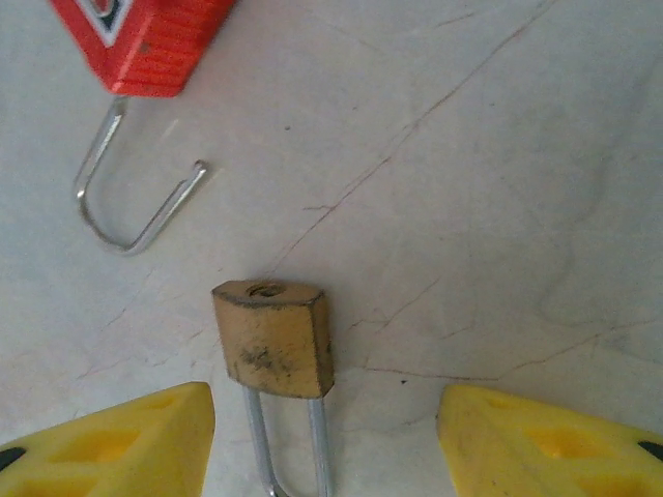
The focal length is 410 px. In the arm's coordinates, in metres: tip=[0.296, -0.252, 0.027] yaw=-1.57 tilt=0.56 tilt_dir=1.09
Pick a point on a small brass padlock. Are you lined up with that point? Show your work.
Small brass padlock: at (274, 339)
Going straight down, the gripper lands at: (349, 382)
Offset right in the image ≈ -0.014 m
Offset up in the image ≈ 0.014 m
Image right, in the arm's axes = (cos(yaw), sin(yaw)) = (cos(-1.57), sin(-1.57)) = (0.001, -1.000)
Image up, in the arm's axes = (-sin(yaw), cos(yaw)) = (1.000, 0.001)
Move = offset right * image right + offset up * image up = -0.014 * (0.001, -1.000) + 0.014 * (1.000, 0.001) = (0.014, 0.014) m
Goal = tip + move = (0.296, -0.252) + (0.014, 0.014) = (0.310, -0.238) m
Distance to move = sqrt(0.014^2 + 0.014^2) = 0.01980 m
Lined up (within 0.02 m)? 0.01980 < 0.02, so yes
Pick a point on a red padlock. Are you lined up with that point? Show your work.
Red padlock: at (145, 36)
Going straight down, the gripper lands at: (349, 382)
Offset right in the image ≈ -0.040 m
Offset up in the image ≈ 0.081 m
Image right, in the arm's axes = (cos(yaw), sin(yaw)) = (cos(-1.57), sin(-1.57)) = (0.001, -1.000)
Image up, in the arm's axes = (-sin(yaw), cos(yaw)) = (1.000, 0.001)
Move = offset right * image right + offset up * image up = -0.040 * (0.001, -1.000) + 0.081 * (1.000, 0.001) = (0.081, 0.040) m
Goal = tip + move = (0.296, -0.252) + (0.081, 0.040) = (0.377, -0.212) m
Distance to move = sqrt(0.081^2 + 0.040^2) = 0.090 m
Lined up (within 0.02 m)? 0.090 >= 0.02, so no
